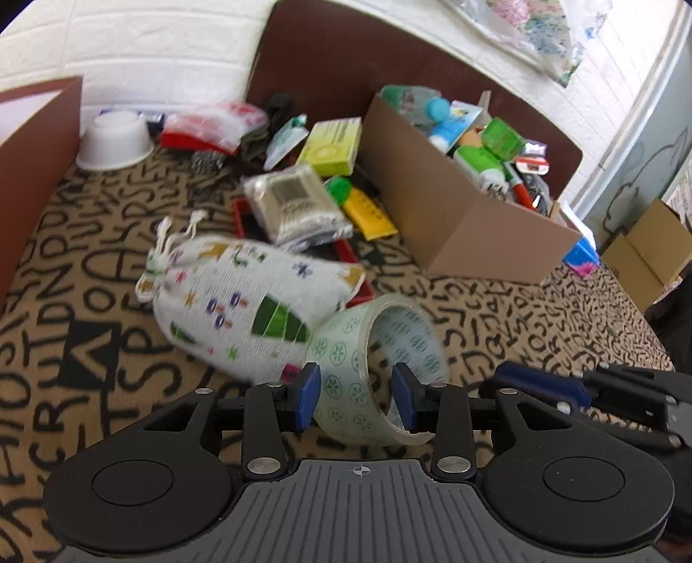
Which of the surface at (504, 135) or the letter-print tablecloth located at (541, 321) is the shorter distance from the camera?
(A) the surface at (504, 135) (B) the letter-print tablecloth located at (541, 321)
A
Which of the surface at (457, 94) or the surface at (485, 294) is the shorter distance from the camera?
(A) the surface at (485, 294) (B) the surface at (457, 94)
A
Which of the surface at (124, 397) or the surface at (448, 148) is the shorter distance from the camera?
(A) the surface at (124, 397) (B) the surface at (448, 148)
A
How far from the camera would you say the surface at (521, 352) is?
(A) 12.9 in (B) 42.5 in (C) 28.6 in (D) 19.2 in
A
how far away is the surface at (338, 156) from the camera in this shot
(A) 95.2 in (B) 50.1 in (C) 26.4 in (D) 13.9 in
D
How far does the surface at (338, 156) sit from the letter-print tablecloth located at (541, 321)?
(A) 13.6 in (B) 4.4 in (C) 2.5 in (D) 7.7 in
A
